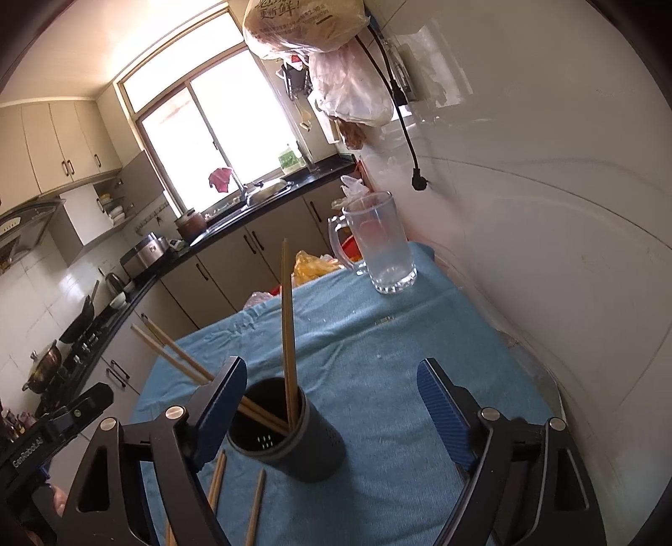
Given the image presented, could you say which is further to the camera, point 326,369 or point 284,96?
point 284,96

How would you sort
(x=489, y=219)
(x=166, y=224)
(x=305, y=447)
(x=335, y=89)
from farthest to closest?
(x=166, y=224) → (x=335, y=89) → (x=489, y=219) → (x=305, y=447)

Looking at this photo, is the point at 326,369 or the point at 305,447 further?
the point at 326,369

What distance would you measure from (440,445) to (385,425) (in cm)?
6.4

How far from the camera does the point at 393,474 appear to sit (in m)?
0.19

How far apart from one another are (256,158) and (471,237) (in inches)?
69.34

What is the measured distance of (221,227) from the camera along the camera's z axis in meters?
1.42

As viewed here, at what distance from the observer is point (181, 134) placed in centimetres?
152.5

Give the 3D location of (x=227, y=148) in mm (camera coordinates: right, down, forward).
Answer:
(-800, -1089, 1654)

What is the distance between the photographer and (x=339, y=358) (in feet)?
1.14

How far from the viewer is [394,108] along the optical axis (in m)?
0.45

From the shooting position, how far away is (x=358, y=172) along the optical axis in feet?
4.08

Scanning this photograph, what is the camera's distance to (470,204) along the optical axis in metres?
0.40

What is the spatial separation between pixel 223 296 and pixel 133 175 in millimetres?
1363

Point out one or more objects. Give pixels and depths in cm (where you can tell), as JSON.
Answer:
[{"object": "blue cloth", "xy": [399, 344], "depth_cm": 32.6}, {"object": "dark cylindrical utensil holder", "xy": [293, 437], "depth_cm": 17.1}, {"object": "clear glass mug", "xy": [380, 248]}]

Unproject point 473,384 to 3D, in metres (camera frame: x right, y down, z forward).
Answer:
(0.152, 0.100, 0.233)

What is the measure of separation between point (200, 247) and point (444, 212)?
135.9 centimetres

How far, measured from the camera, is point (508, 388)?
207 mm
